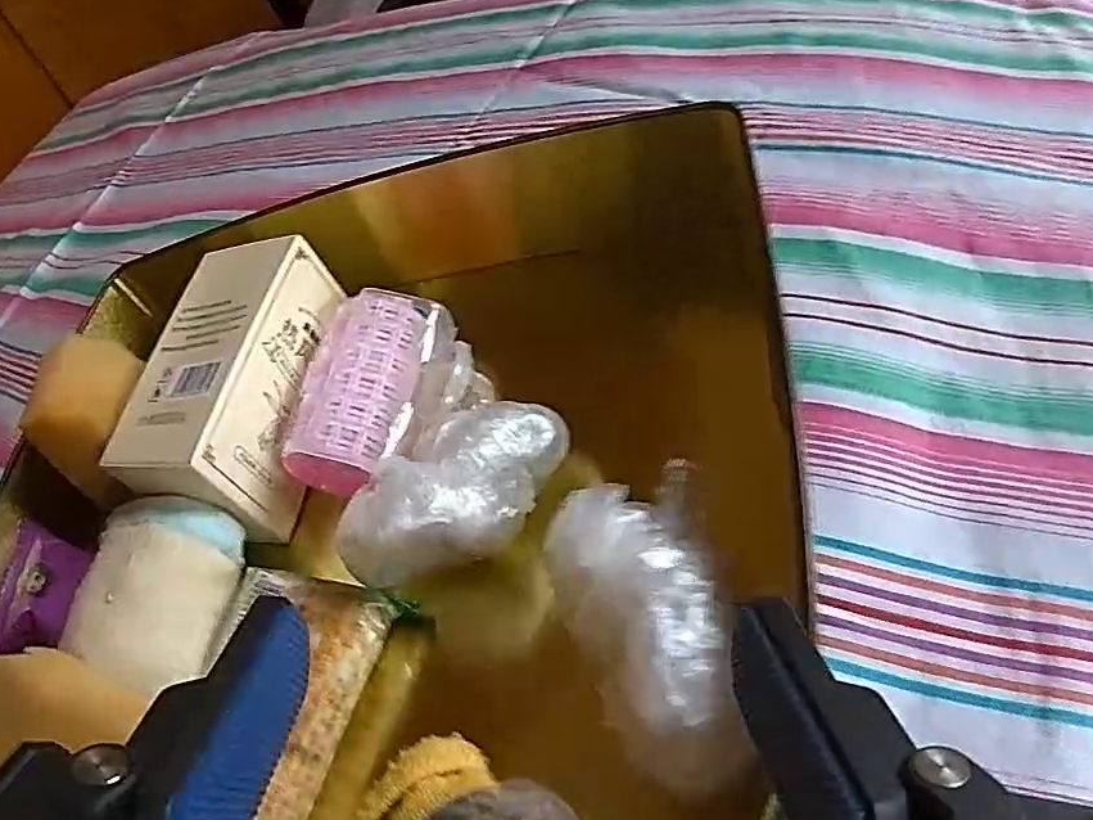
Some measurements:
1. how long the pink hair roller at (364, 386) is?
70 millimetres
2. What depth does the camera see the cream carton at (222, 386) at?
234 millimetres
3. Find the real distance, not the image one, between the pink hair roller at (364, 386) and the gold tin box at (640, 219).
108 millimetres
